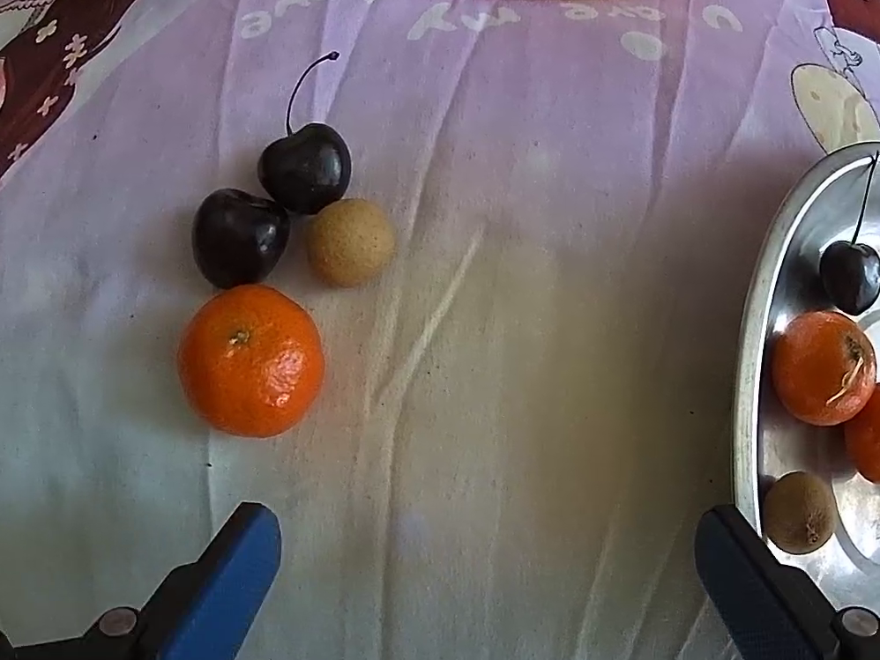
Suppose you stand behind the camera facing the same way. Which shoulder, left or right, is the tangerine at pixel 249,359 farther from?
Answer: right
If a level laser beam moves upward across the image from its bottom, which of the tangerine at pixel 249,359 or the tan longan does it cross first?
Answer: the tangerine
